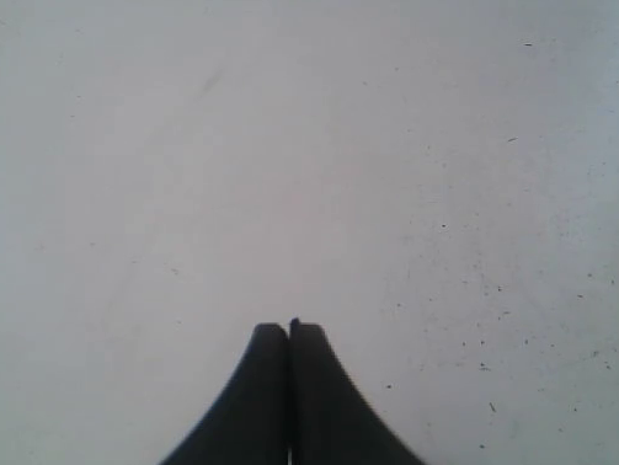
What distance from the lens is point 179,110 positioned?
0.399 meters

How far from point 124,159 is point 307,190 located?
0.385ft

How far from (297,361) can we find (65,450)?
0.586 feet

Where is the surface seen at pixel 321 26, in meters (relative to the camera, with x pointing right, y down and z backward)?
(0.010, -0.161, -0.468)

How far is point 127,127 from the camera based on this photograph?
0.388m

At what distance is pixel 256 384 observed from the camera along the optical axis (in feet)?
0.302

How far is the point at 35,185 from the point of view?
0.352 meters

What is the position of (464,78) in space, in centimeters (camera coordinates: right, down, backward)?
(10.2, -10.2, -40.1)

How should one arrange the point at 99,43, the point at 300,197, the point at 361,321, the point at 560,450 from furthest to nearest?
1. the point at 99,43
2. the point at 300,197
3. the point at 361,321
4. the point at 560,450

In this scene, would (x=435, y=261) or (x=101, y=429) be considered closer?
(x=101, y=429)

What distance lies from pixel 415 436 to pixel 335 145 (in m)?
0.181

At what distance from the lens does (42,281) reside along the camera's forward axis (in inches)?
11.79

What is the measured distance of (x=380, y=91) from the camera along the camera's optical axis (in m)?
0.398

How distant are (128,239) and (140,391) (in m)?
0.093

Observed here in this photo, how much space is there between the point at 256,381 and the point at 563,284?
0.723 ft

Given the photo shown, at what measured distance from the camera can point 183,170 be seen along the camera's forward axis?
355 mm

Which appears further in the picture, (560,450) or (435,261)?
(435,261)

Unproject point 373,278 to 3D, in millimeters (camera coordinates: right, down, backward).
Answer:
(30, 22, -291)

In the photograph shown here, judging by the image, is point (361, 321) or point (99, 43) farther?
point (99, 43)

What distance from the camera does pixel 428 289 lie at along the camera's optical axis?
28.4 cm

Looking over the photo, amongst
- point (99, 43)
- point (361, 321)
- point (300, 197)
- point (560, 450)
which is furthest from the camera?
point (99, 43)

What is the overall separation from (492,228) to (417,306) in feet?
0.200

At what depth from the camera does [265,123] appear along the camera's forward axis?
0.382 m
